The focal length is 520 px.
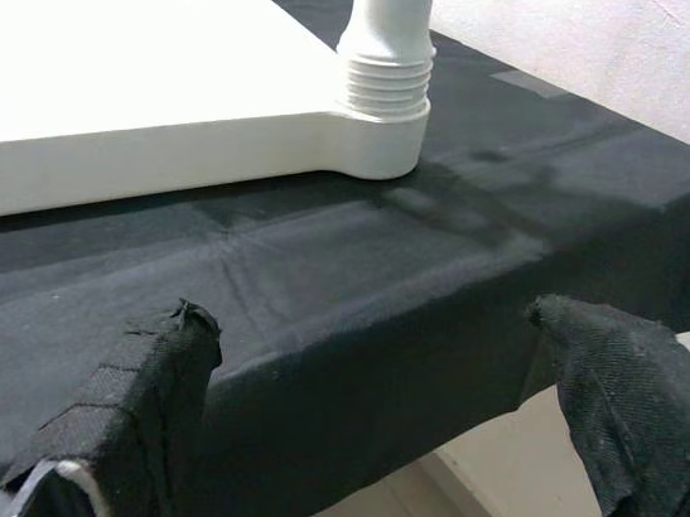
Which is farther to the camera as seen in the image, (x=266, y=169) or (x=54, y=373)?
(x=266, y=169)

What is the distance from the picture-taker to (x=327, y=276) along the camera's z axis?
21.1 cm

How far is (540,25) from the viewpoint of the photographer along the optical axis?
18.33 inches

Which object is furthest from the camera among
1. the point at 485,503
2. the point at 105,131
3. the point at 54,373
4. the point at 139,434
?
the point at 485,503

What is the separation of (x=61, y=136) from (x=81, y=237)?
0.139 ft

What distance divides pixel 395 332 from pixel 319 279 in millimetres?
37

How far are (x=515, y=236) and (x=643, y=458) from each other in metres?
0.19

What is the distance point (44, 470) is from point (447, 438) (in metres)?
0.22

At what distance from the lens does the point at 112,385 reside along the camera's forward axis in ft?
0.23

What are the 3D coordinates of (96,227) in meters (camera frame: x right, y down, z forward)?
(-0.110, -0.014, 0.225)

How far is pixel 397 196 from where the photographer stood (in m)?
0.27

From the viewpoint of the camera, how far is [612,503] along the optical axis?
0.243 ft

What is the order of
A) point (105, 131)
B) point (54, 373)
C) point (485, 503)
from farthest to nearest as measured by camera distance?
point (485, 503) → point (105, 131) → point (54, 373)

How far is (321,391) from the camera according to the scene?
18.9cm

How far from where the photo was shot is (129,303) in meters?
0.19

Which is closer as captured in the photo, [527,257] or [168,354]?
[168,354]

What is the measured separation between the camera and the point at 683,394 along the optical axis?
0.218 ft

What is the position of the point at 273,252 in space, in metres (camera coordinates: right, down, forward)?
(-0.031, -0.003, 0.221)

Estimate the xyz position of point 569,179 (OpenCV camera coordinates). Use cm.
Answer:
(13.2, -4.7, 30.3)

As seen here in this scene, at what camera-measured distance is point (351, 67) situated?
24.9 cm

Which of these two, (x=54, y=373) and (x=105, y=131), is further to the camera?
(x=105, y=131)

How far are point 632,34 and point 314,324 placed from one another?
37.6 cm

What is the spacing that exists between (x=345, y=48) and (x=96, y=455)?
0.23 metres
